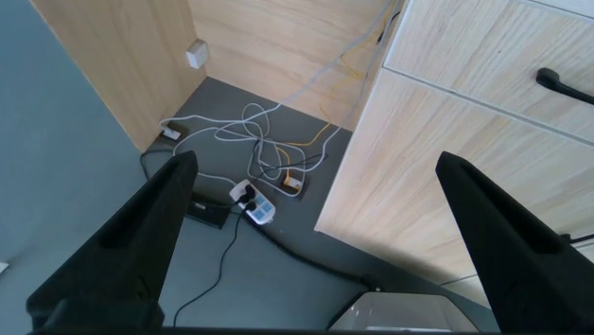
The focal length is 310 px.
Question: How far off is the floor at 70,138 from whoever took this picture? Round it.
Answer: 1.15 m

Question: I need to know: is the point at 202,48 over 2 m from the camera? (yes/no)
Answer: No

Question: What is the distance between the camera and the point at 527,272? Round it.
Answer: 0.08 m

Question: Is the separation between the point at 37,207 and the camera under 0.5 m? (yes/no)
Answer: No

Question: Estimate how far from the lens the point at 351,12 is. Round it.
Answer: 0.78 m

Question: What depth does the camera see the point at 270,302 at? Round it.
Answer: 0.88 m

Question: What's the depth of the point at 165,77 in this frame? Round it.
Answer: 0.99 m

